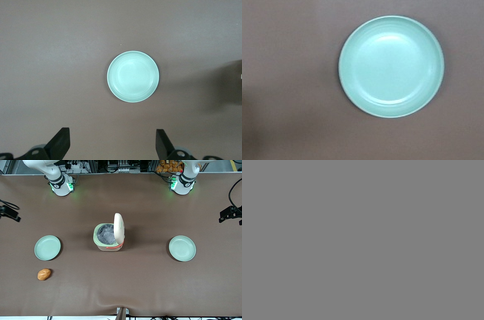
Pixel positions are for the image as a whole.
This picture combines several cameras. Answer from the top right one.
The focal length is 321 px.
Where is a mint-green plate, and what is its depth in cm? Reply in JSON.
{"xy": [391, 66], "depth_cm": 62.5}
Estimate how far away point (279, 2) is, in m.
0.62
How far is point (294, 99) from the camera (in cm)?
64.9
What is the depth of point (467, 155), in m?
0.66
